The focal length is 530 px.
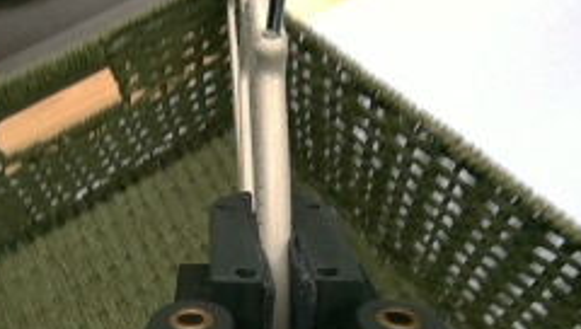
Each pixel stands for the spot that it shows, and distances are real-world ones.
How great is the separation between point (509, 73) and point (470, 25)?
66mm

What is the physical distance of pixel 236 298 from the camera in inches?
3.09

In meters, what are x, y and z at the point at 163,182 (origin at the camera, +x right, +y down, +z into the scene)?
(-0.091, 0.013, 0.366)

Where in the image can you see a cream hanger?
(269, 134)

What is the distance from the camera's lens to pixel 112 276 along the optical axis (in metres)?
0.32

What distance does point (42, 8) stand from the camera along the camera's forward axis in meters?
1.64

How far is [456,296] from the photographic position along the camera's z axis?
28.7 centimetres

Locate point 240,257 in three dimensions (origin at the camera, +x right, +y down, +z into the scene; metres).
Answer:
(-0.008, 0.015, 0.085)

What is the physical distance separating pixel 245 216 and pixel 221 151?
285 mm

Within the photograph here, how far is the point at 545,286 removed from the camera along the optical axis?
23.2cm

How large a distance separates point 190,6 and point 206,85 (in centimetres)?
6.3

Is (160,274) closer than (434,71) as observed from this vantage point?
Yes

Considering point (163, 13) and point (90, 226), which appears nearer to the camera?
point (163, 13)

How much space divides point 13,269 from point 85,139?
10.0 centimetres

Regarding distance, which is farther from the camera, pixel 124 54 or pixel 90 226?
pixel 90 226

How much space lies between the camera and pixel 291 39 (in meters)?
0.30

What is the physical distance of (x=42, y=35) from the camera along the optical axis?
5.091ft

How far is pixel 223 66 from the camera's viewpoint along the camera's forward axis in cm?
37.0
